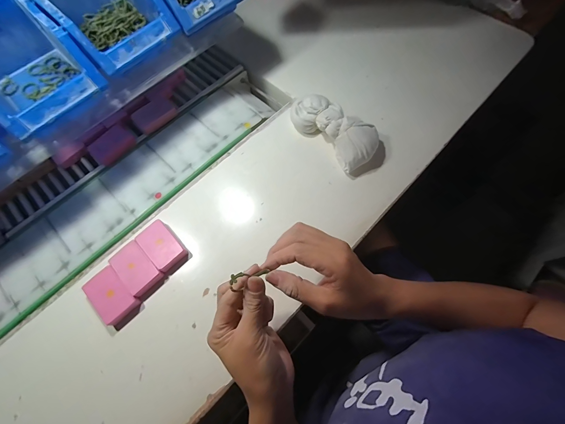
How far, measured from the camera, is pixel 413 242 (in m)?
1.018

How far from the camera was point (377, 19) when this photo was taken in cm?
59.0

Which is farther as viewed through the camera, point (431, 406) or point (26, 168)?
point (26, 168)

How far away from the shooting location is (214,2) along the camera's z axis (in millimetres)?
396

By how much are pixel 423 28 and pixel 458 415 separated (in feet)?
2.205

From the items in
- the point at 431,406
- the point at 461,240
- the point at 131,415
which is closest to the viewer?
the point at 431,406

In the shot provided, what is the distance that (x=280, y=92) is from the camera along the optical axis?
0.526 metres

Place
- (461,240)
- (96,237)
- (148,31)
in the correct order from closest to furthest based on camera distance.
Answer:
(148,31) → (96,237) → (461,240)

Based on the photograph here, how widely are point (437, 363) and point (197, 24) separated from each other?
0.514 meters

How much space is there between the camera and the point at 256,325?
0.823 ft

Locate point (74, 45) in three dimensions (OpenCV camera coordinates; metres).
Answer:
(-0.250, -0.201, 0.322)

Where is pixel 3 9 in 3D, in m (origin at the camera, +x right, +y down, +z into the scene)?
(-0.376, -0.273, 0.360)

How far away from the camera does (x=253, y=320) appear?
25.1 centimetres

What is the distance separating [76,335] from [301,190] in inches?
14.68

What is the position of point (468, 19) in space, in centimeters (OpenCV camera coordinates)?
(38.4, -39.7, 55.3)

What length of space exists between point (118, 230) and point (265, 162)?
9.90 inches

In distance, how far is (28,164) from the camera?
1.134 ft

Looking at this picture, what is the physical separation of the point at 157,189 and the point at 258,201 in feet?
0.541

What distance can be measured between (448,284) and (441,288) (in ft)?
0.053

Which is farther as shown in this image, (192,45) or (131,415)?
(192,45)

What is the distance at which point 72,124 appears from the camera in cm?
35.7

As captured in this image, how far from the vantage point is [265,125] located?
489 mm

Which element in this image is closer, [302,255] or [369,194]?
[302,255]
